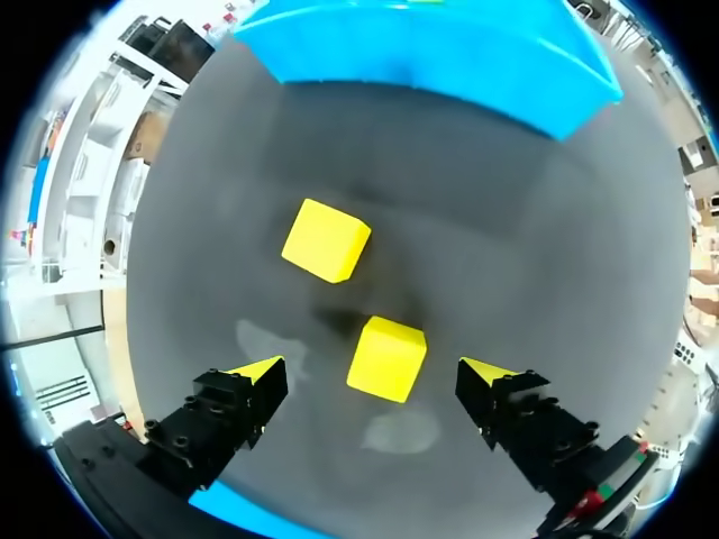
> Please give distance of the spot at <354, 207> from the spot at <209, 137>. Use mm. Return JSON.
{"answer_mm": 163}
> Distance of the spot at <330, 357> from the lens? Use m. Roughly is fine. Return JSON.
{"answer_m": 0.14}
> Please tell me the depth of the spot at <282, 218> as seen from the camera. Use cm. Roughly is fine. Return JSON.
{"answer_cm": 14}
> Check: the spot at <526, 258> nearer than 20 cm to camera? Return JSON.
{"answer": true}
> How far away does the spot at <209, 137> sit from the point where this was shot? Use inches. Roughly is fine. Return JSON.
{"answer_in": 6}
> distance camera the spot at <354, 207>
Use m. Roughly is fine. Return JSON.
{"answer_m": 0.13}
